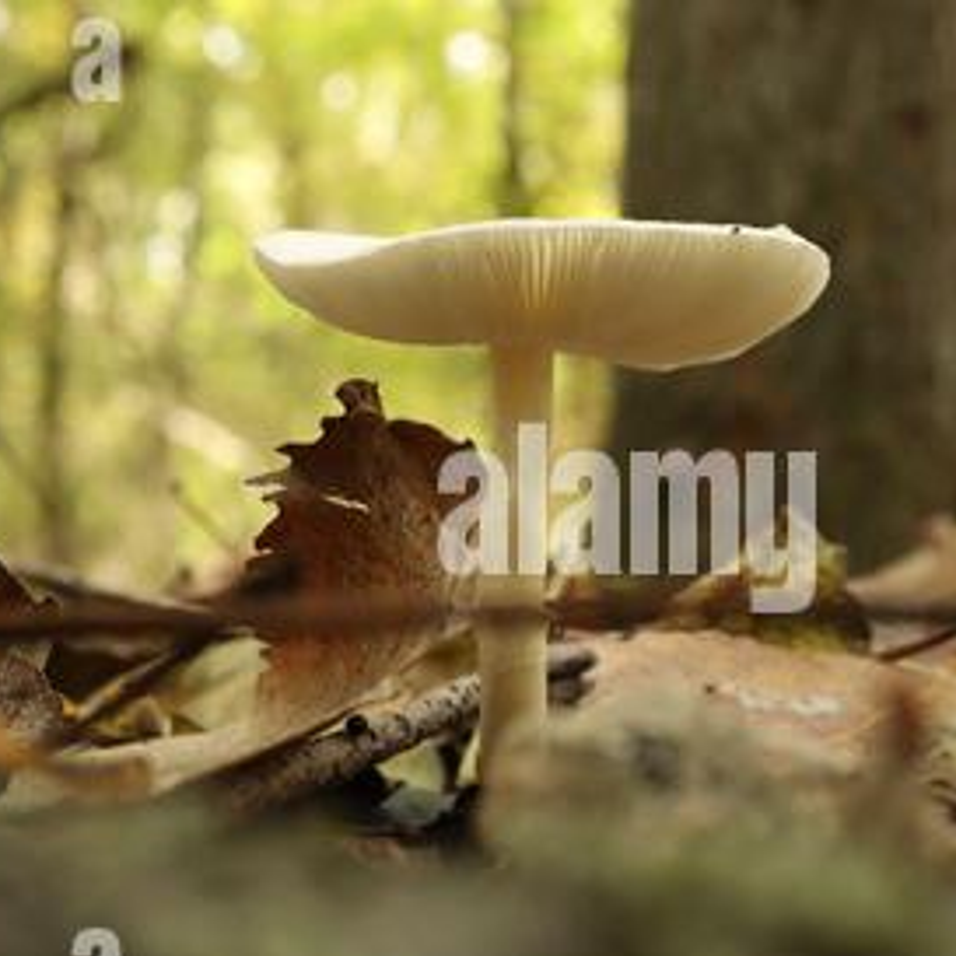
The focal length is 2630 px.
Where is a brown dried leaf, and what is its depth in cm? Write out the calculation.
Position in the image: (323, 558)
Endpoints: (162, 793), (432, 428)
Span in the image = sqrt((432 - 162)^2 + (793 - 428)^2) = 454 px
Actual span: about 6.0 cm
Depth = focal length * actual span / span in the image = 2630 * 6.0 / 454 = 34.8 cm
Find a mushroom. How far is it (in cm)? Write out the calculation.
Position in the image: (523, 341)
Endpoints: (481, 740), (642, 222)
Span in the image = sqrt((642 - 481)^2 + (740 - 222)^2) = 542 px
Actual span: about 8.5 cm
Depth = focal length * actual span / span in the image = 2630 * 8.5 / 542 = 41.2 cm
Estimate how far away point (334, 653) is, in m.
0.330
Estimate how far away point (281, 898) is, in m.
0.238
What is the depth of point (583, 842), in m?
0.237
